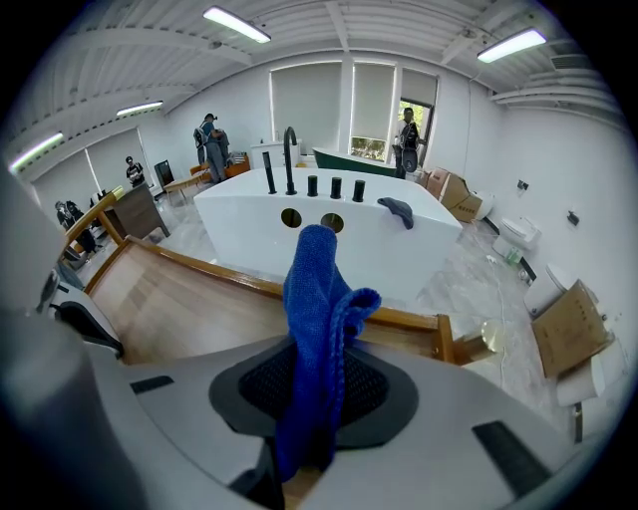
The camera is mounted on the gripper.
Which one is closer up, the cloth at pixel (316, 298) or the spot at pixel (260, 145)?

The cloth at pixel (316, 298).

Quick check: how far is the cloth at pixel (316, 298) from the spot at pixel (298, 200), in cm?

About 63.6 cm, straight-line.

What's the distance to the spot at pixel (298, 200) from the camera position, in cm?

The depth is 64.9 cm.

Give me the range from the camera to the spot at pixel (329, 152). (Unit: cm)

The camera is 186.6 cm from the spot at pixel (329, 152).

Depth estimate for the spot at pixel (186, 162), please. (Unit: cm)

Estimated at 306.0 cm.

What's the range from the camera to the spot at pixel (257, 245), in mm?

Its depth is about 906 mm.

